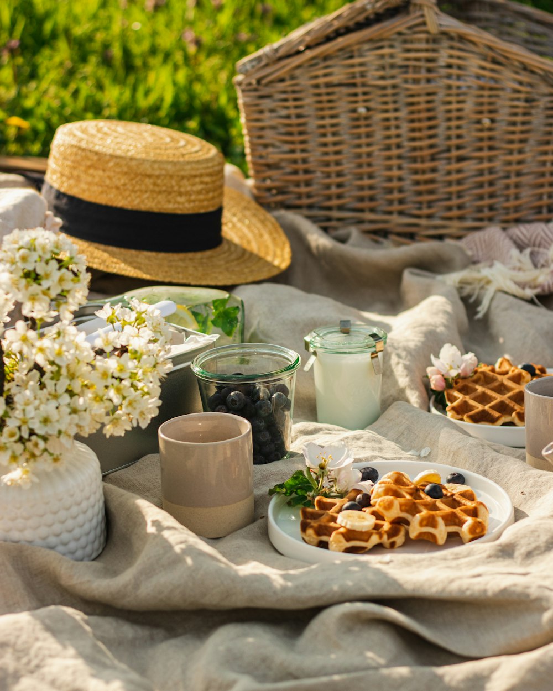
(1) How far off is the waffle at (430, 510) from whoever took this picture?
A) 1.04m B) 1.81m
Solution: A)
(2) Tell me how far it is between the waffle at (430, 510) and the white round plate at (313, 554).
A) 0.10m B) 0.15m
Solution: A)
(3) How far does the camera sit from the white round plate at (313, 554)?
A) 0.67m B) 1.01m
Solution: B)
